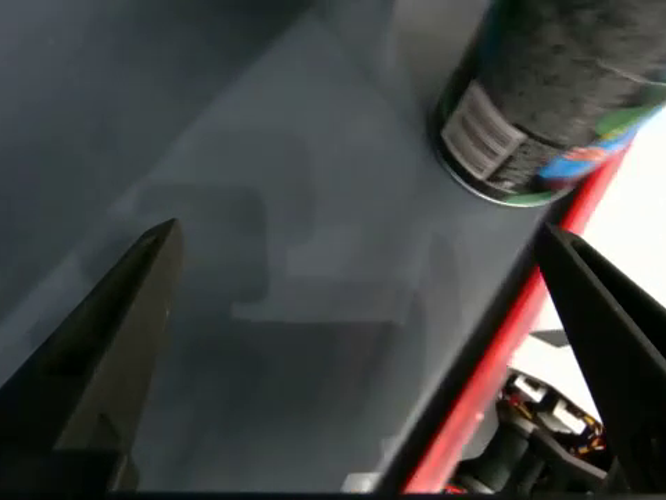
Seen from the camera, the grey shelf near (260, 181) lies at a depth of 178 millimetres.
The z-distance from the camera to the chip can near (551, 84) is 123 millimetres.
Comparing pixel (50, 297) and pixel (632, 329), the smaller distance from the camera belongs to pixel (632, 329).
